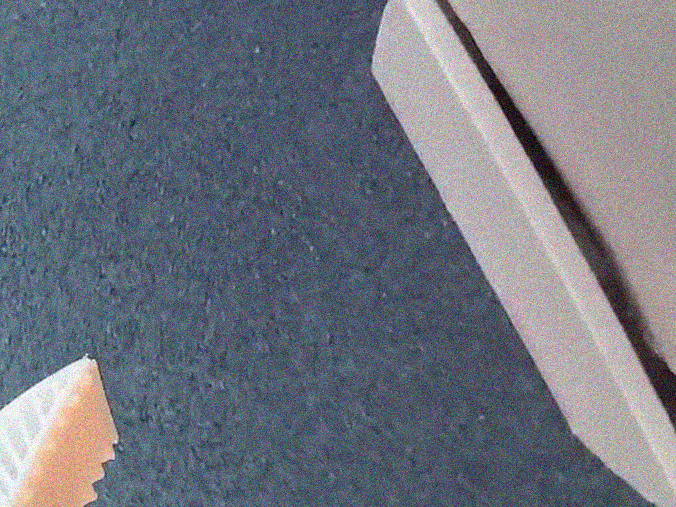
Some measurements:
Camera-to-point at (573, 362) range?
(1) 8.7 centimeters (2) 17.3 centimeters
2

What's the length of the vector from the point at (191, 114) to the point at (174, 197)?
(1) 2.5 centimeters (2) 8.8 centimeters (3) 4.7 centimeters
1

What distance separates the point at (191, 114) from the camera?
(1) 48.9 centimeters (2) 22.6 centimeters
2

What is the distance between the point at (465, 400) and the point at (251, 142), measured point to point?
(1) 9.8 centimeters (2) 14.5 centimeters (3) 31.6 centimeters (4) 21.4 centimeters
1

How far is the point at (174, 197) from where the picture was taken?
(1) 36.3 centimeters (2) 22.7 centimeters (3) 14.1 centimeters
2

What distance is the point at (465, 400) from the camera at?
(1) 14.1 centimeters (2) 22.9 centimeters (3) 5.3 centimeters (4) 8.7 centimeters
2

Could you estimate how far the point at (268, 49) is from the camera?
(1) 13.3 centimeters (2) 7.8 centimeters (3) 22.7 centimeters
3

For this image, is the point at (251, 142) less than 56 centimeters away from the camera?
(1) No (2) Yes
2

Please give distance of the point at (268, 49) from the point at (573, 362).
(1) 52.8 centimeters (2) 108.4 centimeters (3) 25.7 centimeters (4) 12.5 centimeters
4

